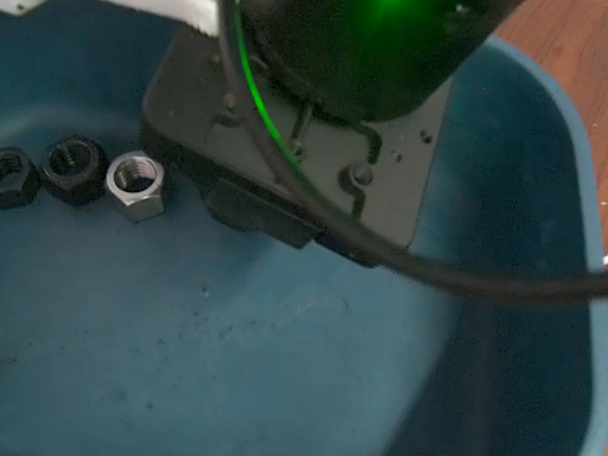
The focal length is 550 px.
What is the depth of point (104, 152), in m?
0.231
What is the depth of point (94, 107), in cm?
24.6
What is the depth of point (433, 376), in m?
0.210
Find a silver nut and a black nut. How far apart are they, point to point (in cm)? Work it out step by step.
Silver nut: pixel (136, 178), depth ≈ 23.5 cm
Black nut: pixel (76, 161), depth ≈ 23.3 cm
Difference across the image ≈ 2.6 cm
Depth difference = 23.5 - 23.3 = 0.2 cm
Straight-line distance = sqrt(difference across the image^2 + depth difference^2) = sqrt(2.6^2 + 0.2^2) = 2.6 cm
